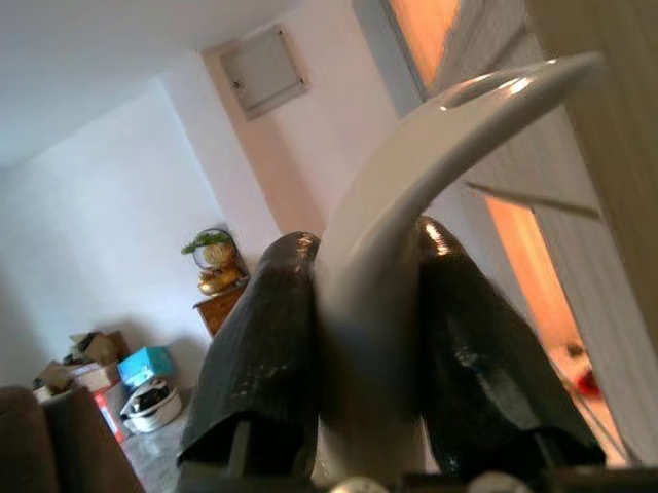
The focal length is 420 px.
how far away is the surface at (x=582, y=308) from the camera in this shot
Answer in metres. Roughly 0.922 metres
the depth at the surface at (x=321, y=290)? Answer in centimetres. Roughly 6.8 centimetres
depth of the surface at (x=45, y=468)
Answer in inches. Roughly 31.1 inches
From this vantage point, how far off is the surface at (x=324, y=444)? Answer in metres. Roughly 0.076 metres
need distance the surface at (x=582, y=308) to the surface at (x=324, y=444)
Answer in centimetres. Roughly 102.3 centimetres
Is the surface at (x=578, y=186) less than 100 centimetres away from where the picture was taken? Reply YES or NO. YES
